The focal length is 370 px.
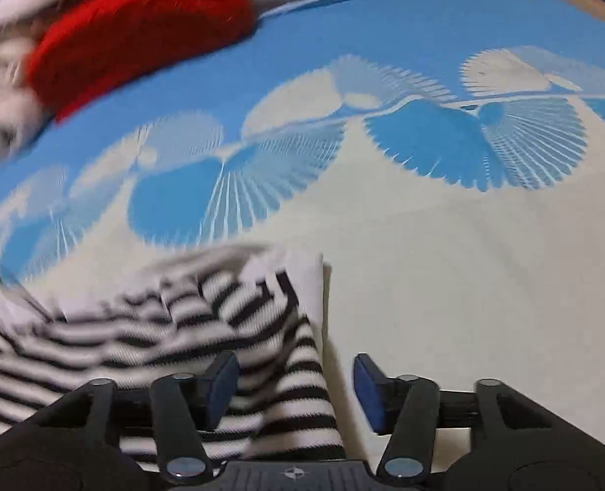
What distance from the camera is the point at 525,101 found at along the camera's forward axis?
1.189ft

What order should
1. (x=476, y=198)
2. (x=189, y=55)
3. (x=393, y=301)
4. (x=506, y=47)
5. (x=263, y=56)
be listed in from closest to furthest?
(x=393, y=301) < (x=476, y=198) < (x=506, y=47) < (x=263, y=56) < (x=189, y=55)

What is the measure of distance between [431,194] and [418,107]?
0.150 meters

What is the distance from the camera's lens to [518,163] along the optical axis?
300 millimetres

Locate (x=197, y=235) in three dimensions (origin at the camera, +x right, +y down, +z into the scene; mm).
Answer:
(-100, -10, 344)

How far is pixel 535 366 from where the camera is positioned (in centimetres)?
18.7

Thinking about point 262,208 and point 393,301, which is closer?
point 393,301

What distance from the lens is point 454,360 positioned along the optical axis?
0.206 m

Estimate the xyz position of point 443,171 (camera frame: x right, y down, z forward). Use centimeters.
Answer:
(12.8, -6.8, 31.6)

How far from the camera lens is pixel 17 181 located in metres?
0.646

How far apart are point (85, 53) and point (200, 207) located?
2.099 feet

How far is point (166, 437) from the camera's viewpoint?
6.4 cm

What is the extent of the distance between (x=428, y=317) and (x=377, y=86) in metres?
0.335

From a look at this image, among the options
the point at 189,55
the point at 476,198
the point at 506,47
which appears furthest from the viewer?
the point at 189,55

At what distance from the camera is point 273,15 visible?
83.4 centimetres

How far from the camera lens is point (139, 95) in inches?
27.60

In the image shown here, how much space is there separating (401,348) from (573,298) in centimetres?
13.1

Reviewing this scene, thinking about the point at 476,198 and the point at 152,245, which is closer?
the point at 476,198

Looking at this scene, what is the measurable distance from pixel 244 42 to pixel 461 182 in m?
0.650

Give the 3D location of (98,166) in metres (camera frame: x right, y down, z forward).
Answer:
(-0.328, -0.134, 0.526)

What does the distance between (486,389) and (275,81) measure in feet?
1.787

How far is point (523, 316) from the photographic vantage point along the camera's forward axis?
210 millimetres

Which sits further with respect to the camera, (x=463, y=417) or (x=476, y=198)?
(x=476, y=198)
